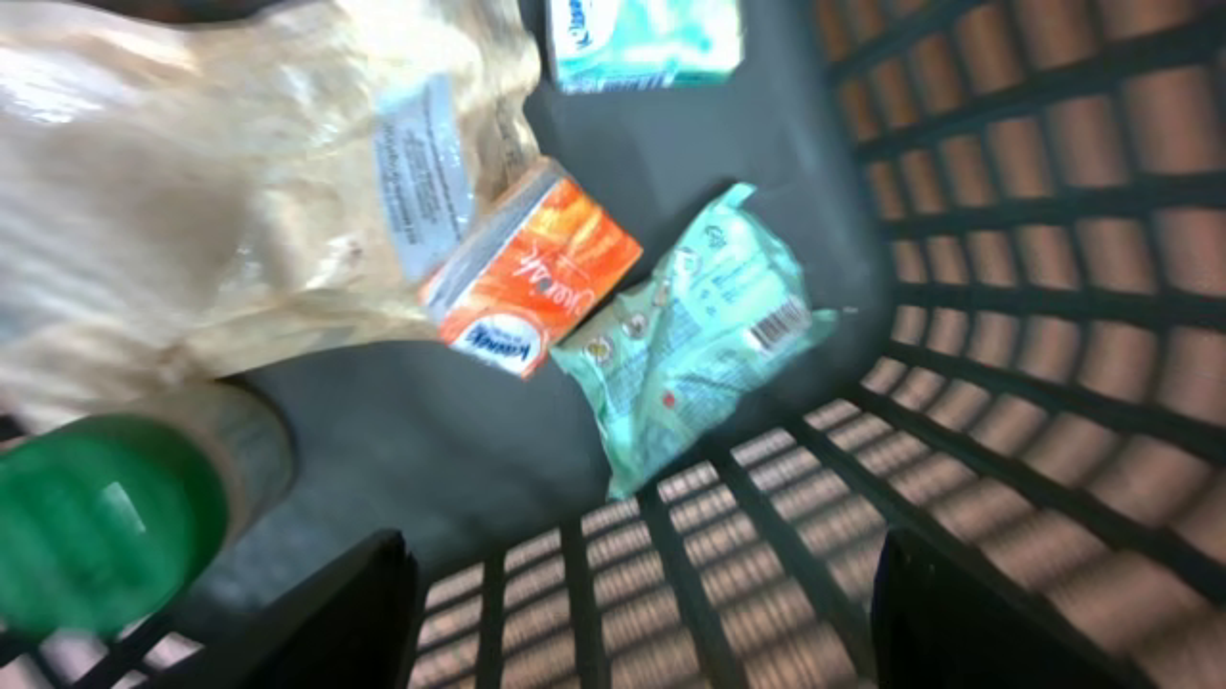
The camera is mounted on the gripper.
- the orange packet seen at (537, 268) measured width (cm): 5.2
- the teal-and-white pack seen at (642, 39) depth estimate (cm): 24.2
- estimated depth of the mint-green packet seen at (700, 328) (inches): 10.3
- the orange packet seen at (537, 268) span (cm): 7.6
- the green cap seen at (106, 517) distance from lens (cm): 19.0
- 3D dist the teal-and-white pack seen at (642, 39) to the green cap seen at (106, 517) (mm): 247
